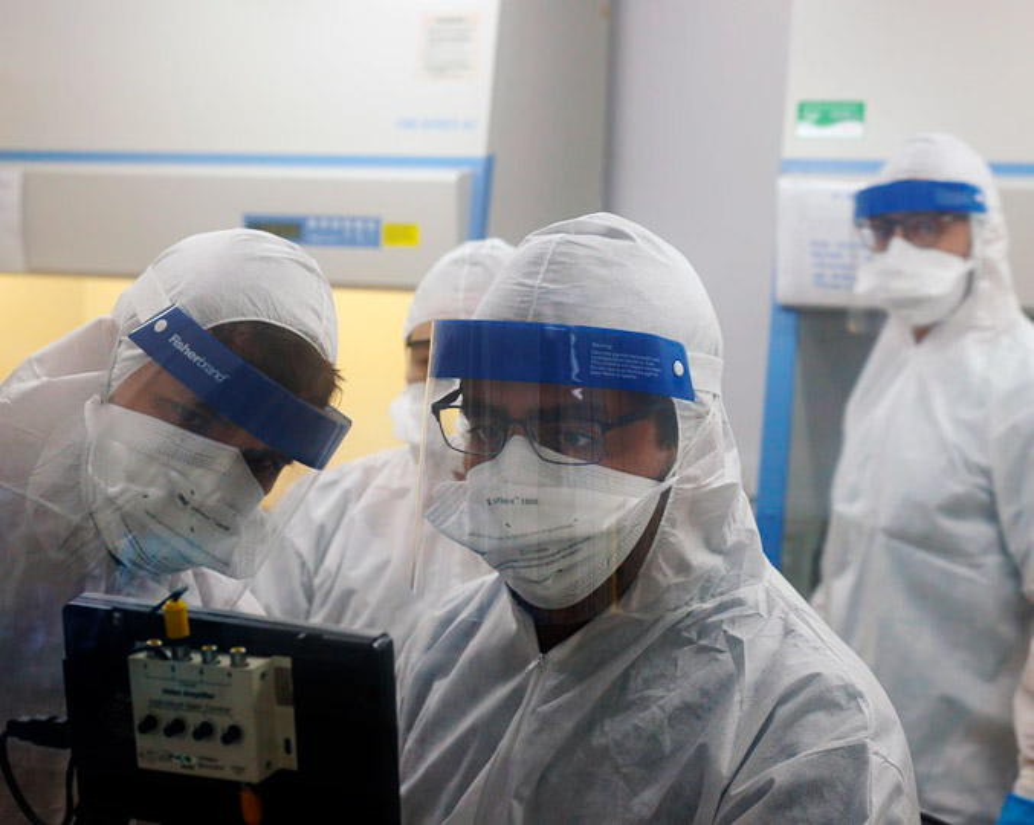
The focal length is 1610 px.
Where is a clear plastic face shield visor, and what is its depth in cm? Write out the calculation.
Pixel: (547, 459)
Edges: (535, 621), (559, 324)
Span in the image = sqrt((559 - 535)^2 + (621 - 324)^2) = 298 px
True span ≈ 19.4 cm
Distance from the camera = focal length * true span / span in the image = 1610 * 19.4 / 298 = 104.8 cm
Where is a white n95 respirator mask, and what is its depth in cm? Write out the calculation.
Pixel: (546, 521)
Edges: (429, 509), (643, 530)
Span in the image = sqrt((643 - 429)^2 + (530 - 509)^2) = 215 px
True span ≈ 14.0 cm
Distance from the camera = focal length * true span / span in the image = 1610 * 14.0 / 215 = 104.8 cm
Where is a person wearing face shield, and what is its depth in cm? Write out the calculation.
Pixel: (619, 576)
Edges: (518, 246), (697, 819)
Span in the image = sqrt((697 - 518)^2 + (819 - 246)^2) = 600 px
True span ≈ 39.7 cm
Distance from the camera = focal length * true span / span in the image = 1610 * 39.7 / 600 = 106.5 cm
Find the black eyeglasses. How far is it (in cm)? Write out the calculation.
Pixel: (535, 427)
Edges: (440, 427), (669, 402)
Span in the image = sqrt((669 - 440)^2 + (427 - 402)^2) = 230 px
True span ≈ 15.0 cm
Distance from the camera = focal length * true span / span in the image = 1610 * 15.0 / 230 = 105.0 cm
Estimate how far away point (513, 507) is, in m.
1.05
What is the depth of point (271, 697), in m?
0.91
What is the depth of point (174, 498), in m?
1.06
